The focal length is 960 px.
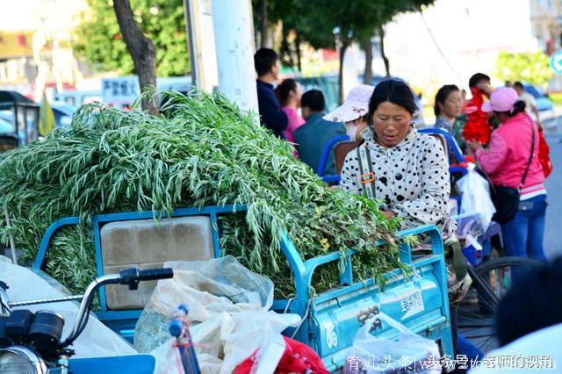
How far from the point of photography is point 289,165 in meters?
4.39

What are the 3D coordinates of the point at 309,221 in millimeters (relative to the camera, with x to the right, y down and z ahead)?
(124, 151, 4199)

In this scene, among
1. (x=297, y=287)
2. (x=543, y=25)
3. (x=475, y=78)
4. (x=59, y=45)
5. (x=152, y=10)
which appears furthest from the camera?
(x=543, y=25)

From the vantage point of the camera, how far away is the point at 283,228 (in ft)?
13.3

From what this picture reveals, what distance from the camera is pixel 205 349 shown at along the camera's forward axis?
142 inches

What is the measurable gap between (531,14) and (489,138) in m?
67.5

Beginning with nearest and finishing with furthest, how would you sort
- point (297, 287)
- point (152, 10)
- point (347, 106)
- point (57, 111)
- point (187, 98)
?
point (297, 287) → point (187, 98) → point (347, 106) → point (57, 111) → point (152, 10)

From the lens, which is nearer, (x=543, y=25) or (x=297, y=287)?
(x=297, y=287)

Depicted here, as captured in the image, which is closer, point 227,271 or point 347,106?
point 227,271

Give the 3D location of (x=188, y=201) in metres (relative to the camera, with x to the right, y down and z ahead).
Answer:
(-0.41, 0.06, 4.28)

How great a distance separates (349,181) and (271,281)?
1.45 meters

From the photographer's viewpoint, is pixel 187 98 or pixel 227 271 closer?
pixel 227 271

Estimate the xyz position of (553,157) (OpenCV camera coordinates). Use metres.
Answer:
(6.45, -0.70, 22.81)

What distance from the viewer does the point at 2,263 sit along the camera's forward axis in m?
4.12

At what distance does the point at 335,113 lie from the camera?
714 cm

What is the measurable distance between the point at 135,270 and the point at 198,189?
3.40ft

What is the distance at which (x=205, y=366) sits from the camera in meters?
3.50

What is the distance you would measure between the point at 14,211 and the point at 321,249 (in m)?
1.55

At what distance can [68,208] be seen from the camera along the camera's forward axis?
14.9 ft

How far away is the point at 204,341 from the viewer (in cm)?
360

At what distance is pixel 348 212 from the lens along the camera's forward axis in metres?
4.40

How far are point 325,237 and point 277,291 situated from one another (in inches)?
12.7

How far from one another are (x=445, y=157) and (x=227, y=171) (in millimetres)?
1537
